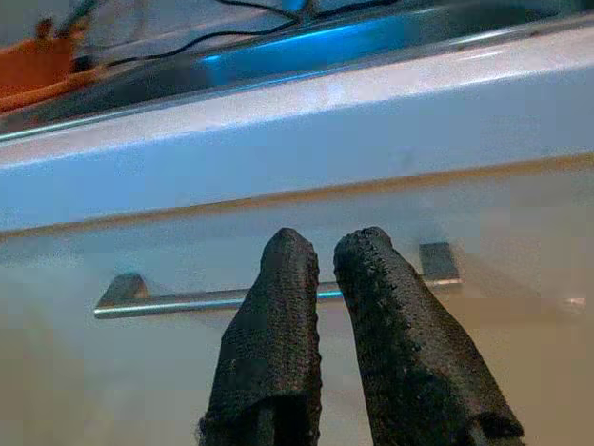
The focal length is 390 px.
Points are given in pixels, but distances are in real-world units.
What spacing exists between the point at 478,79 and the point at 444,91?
0.037 feet

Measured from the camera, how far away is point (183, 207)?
0.171m

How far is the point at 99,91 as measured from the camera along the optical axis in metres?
0.433

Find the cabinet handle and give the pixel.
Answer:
(217, 300)

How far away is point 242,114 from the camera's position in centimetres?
14.7

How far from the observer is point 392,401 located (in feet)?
0.210

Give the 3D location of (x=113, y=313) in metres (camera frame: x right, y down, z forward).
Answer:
(-0.092, 0.045, 0.191)

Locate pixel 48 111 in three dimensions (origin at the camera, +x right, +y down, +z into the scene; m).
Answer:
(-0.256, -0.115, 0.385)

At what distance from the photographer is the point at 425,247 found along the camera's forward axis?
16.0cm

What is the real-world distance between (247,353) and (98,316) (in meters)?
0.163

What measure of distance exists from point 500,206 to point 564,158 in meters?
0.027

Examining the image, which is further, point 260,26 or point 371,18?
point 260,26

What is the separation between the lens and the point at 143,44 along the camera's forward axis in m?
0.626

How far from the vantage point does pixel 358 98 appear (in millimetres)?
134

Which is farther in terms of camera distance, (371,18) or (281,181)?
(371,18)

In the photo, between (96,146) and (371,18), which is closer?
(96,146)

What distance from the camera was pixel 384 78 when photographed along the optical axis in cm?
13.7

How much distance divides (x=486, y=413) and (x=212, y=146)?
5.03 inches
